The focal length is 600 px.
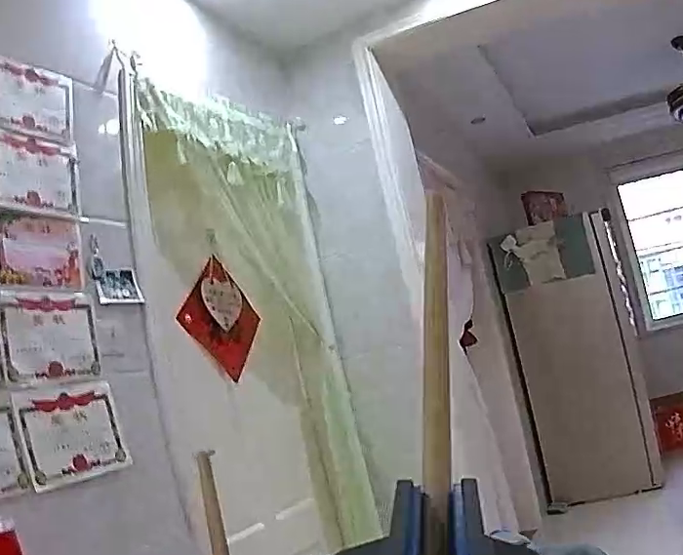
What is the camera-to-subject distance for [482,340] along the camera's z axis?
291.8 cm

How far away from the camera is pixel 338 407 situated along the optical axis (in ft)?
7.736

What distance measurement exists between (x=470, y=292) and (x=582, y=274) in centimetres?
78.0

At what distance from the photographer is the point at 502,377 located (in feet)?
10.193

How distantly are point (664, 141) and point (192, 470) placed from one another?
3676 mm

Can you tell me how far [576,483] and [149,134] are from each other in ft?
9.735

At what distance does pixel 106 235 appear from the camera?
5.031ft

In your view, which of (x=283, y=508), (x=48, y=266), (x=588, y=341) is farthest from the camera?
(x=588, y=341)

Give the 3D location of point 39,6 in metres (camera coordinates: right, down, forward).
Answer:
(-0.868, -0.778, 1.432)

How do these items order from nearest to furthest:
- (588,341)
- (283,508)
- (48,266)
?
(48,266) → (283,508) → (588,341)

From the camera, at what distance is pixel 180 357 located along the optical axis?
179.3 cm

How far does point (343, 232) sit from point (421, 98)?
3.238 ft

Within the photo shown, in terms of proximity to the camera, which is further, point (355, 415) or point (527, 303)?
point (527, 303)

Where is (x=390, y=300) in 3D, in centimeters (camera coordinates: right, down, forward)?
(18.9, 8.9, 232.8)

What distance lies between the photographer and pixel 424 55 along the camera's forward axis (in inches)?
97.54

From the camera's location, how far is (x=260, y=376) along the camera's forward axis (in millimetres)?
2132

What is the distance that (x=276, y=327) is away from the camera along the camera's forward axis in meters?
2.271

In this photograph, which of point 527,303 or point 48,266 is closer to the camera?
point 48,266

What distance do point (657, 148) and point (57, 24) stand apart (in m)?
3.708

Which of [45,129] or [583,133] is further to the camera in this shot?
[583,133]

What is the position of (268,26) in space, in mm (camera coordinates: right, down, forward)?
(-316, -1016, 2299)

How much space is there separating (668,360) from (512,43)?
2381 mm

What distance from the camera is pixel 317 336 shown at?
2.349m
